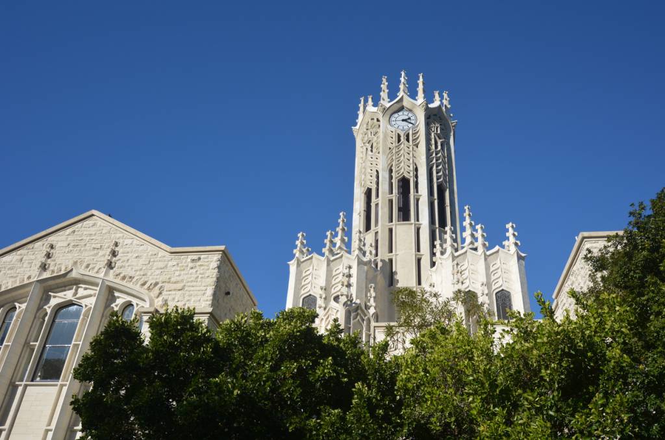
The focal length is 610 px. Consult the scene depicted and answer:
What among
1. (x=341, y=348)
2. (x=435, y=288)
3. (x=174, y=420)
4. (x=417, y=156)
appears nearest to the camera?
(x=174, y=420)

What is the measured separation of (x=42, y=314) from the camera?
1647 centimetres

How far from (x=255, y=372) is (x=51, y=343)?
6838 millimetres

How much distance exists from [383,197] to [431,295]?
23716mm

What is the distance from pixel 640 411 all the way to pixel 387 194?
146 ft

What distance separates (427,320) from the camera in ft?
88.2

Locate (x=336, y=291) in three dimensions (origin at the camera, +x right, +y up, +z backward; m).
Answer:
(0.31, -5.20, -44.72)

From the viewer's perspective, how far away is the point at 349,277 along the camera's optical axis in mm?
37594

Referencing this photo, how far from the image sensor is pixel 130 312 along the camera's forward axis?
16.1 metres

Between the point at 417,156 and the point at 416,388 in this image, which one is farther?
the point at 417,156

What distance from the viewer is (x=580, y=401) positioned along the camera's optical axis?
11.1 meters

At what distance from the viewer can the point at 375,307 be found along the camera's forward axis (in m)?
40.8

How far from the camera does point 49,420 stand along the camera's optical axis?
1454 cm

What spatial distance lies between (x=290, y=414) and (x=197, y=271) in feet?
18.1

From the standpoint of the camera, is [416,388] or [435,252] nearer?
[416,388]

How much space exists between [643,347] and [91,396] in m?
10.8

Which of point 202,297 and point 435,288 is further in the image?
point 435,288

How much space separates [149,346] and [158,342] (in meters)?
0.39

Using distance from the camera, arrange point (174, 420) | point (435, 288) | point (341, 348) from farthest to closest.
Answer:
point (435, 288)
point (341, 348)
point (174, 420)

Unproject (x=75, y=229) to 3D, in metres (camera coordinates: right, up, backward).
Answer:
(-7.41, -0.28, -17.72)

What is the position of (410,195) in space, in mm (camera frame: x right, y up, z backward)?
(6914, 2141, -54719)

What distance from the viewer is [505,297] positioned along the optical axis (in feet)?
140

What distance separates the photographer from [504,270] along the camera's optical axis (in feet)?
144
